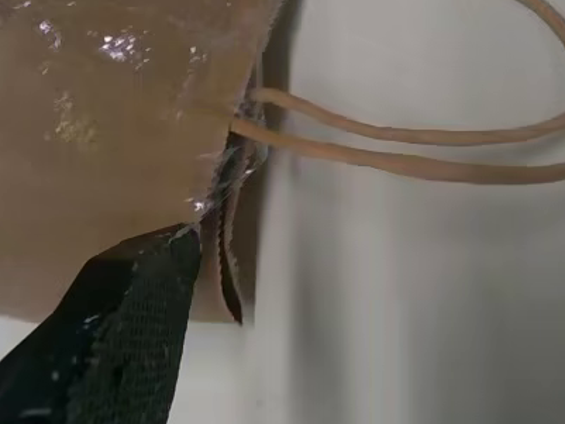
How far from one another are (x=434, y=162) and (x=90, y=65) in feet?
0.256

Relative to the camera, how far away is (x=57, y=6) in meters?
0.126

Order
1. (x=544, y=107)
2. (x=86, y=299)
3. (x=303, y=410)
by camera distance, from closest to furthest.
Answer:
(x=86, y=299) < (x=544, y=107) < (x=303, y=410)

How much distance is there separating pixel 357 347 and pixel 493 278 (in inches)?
1.44

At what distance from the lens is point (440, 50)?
0.128 m

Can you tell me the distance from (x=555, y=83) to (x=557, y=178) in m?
0.020

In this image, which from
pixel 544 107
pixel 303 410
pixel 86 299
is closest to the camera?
pixel 86 299

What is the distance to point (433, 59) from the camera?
5.00 inches

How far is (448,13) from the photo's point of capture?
126 mm

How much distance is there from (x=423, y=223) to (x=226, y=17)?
0.067m

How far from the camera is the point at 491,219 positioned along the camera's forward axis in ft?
0.373

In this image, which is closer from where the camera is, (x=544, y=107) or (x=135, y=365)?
(x=135, y=365)

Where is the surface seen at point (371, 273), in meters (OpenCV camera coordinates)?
(0.021, 0.015, 0.130)

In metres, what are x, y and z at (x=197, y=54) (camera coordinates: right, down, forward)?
(-0.019, -0.036, 0.127)

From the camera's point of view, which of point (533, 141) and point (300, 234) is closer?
point (533, 141)

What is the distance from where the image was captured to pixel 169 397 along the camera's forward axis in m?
0.087

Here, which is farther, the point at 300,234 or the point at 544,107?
the point at 300,234

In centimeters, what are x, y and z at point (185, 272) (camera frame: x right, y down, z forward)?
(-1.6, 1.0, 9.7)

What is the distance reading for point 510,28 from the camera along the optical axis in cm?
11.7

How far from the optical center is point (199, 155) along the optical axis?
12.3 cm

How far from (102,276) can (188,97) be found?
0.187ft

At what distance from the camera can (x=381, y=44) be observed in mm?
136

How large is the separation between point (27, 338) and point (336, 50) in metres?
0.101
